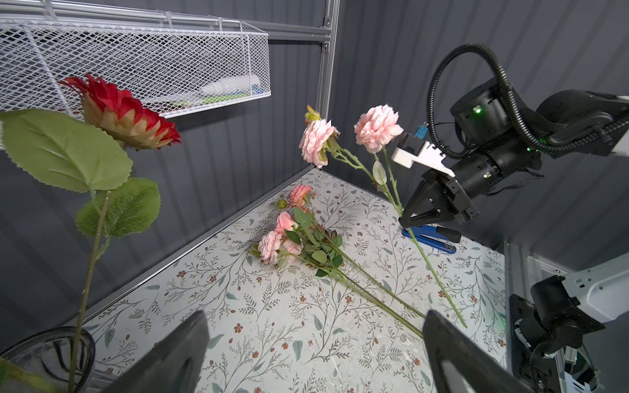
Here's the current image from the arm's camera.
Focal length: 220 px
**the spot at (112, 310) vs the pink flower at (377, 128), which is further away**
spot at (112, 310)

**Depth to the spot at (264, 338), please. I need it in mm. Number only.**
434

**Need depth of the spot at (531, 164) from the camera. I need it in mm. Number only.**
307

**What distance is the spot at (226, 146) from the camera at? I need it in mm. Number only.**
592

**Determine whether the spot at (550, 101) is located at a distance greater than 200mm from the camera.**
yes

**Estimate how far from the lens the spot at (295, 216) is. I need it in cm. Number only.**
58.0

